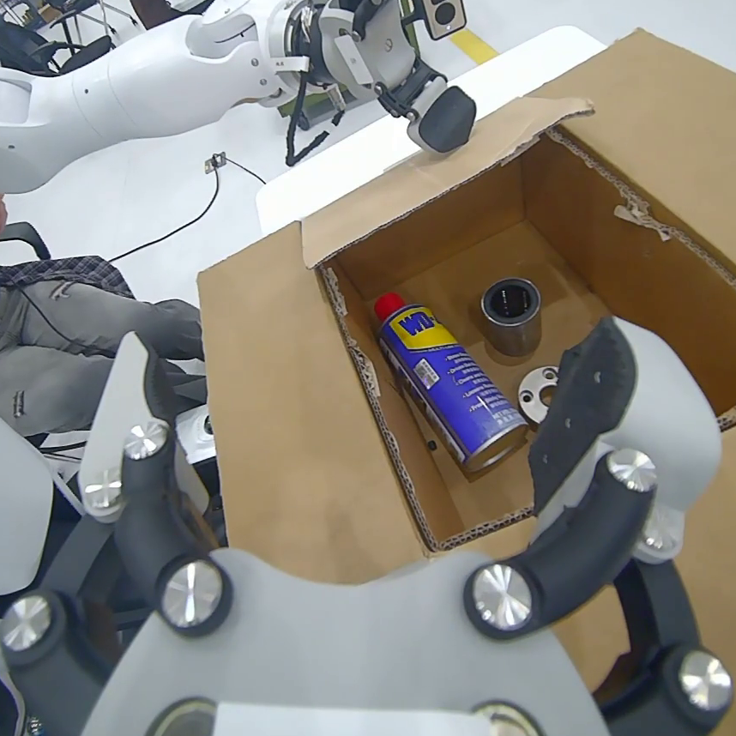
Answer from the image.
Should a planner that only sees the left half of the picture be able to grasp the box seen at (x=694, y=208)?
no

If the box seen at (x=694, y=208) were nudged toward the picture's centre line, which way would it travel, left or right?
left

